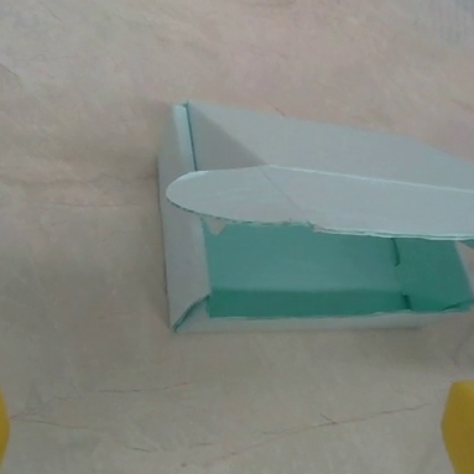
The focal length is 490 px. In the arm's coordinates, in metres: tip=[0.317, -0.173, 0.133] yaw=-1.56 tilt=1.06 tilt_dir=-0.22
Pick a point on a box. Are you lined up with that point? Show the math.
Box: at (308, 261)
Spot straight below the gripper: (105, 470)
Gap right in the picture ≈ 0.098 m
Gap up in the picture ≈ 0.106 m
Picture right, in the arm's axes = (cos(yaw), sin(yaw)) = (cos(-1.56), sin(-1.56)) = (0.011, -1.000)
Picture up, in the arm's axes = (-sin(yaw), cos(yaw)) = (1.000, 0.011)
Move = gap right * picture right + gap up * picture up = 0.098 * (0.011, -1.000) + 0.106 * (1.000, 0.011) = (0.107, -0.097) m
New position = tip + move = (0.317, -0.173) + (0.107, -0.097) = (0.424, -0.270) m
Length of the move = sqrt(0.107^2 + (-0.097)^2) = 0.144 m
Lined up (within 0.02 m)? 0.144 >= 0.02, so no
